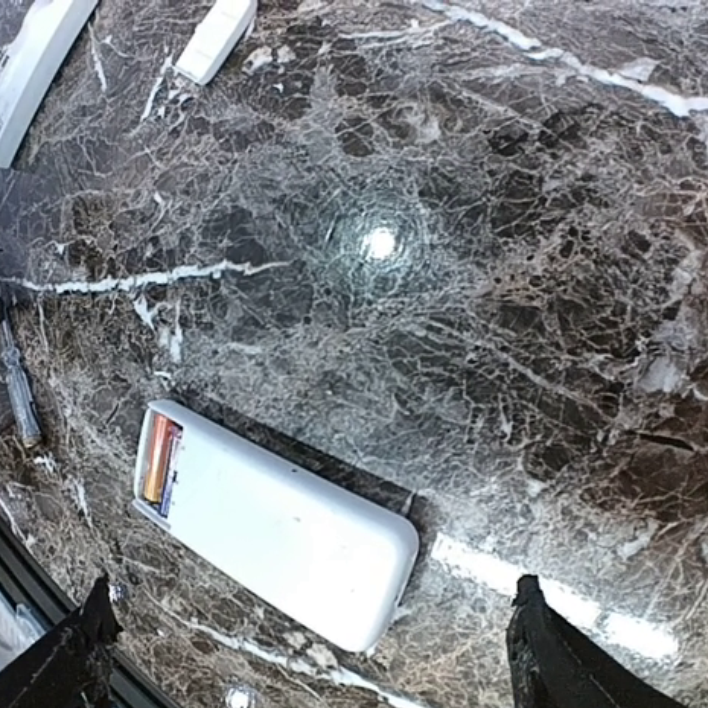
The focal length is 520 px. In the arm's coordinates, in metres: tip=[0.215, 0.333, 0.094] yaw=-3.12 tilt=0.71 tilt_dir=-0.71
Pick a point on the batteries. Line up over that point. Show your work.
Batteries: pixel (159, 457)
Where the gripper would land: (444, 523)
Gap right in the image ≈ -0.123 m
Gap up in the image ≈ 0.013 m
Image right, in the arm's axes = (cos(yaw), sin(yaw)) = (cos(-3.12), sin(-3.12)) = (-1.000, -0.022)
Image up, in the arm's axes = (-sin(yaw), cos(yaw)) = (0.022, -1.000)
Move = gap right × image right + gap up × image up = -0.123 × (-1.000, -0.022) + 0.013 × (0.022, -1.000) = (0.123, -0.010) m
New position = tip + move = (0.215, 0.333) + (0.123, -0.010) = (0.338, 0.323) m
Distance to move = √(0.123² + (-0.010)²) = 0.123 m
Lined up to begin with (within 0.02 m)? 0.123 ≥ 0.02, so no
